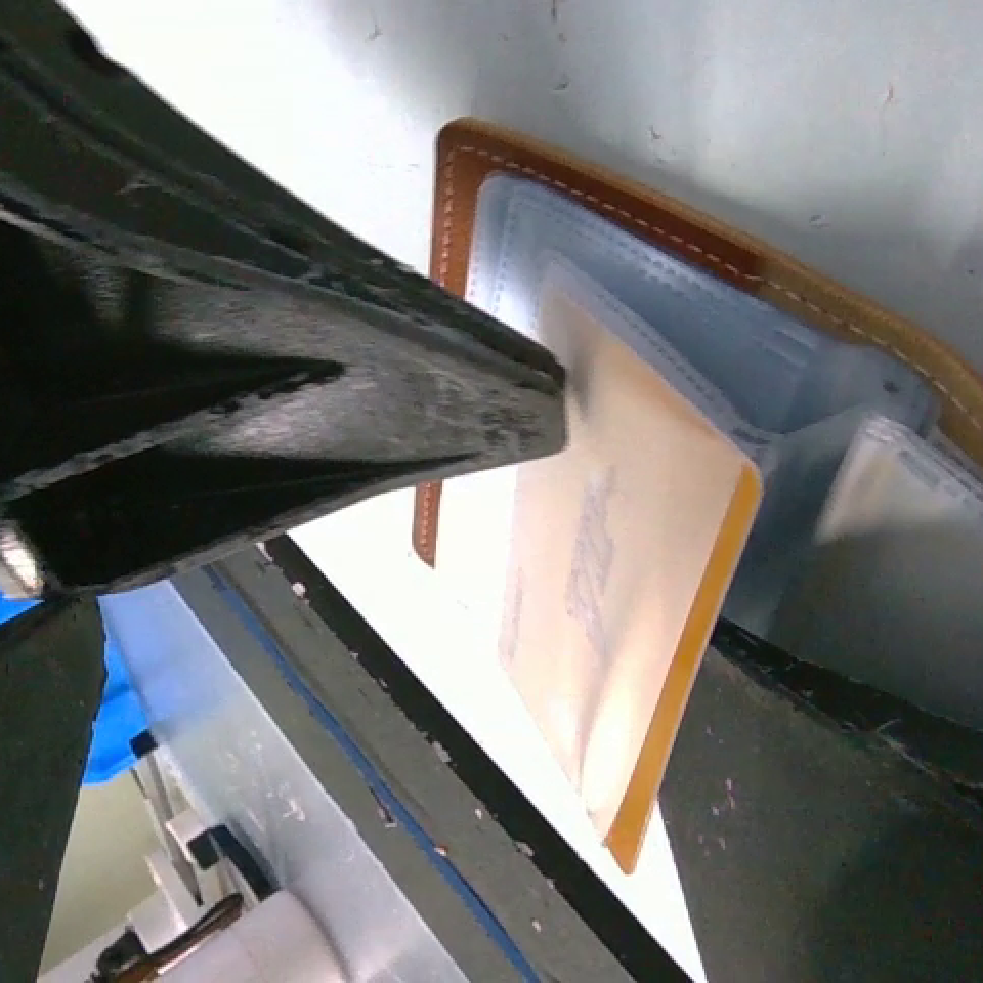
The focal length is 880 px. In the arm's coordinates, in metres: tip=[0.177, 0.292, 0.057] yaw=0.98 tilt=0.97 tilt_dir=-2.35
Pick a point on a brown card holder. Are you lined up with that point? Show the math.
Brown card holder: at (469, 185)
Where the gripper would land if lowered straight down: (508, 519)
Gap right in the picture ≈ -0.026 m
Gap up in the picture ≈ 0.053 m
Picture right, in the arm's axes = (cos(yaw), sin(yaw)) = (cos(0.98), sin(0.98)) = (0.557, 0.830)
Picture up, in the arm's axes = (-sin(yaw), cos(yaw)) = (-0.830, 0.557)
Move = gap right × picture right + gap up × picture up = -0.026 × (0.557, 0.830) + 0.053 × (-0.830, 0.557) = (-0.058, 0.008) m
New position = tip + move = (0.177, 0.292) + (-0.058, 0.008) = (0.119, 0.300) m
Length of the move = √((-0.058)² + 0.008²) = 0.059 m
Lined up (within 0.02 m)? 0.059 ≥ 0.02, so no
